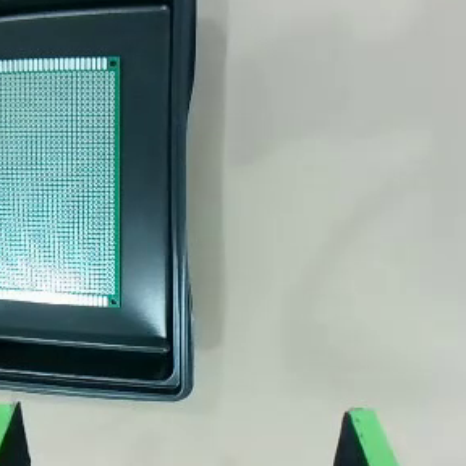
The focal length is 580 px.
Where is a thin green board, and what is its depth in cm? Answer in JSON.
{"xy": [38, 117], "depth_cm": 26.2}
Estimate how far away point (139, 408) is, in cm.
30.0
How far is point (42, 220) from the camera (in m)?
0.277
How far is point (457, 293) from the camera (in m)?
0.258
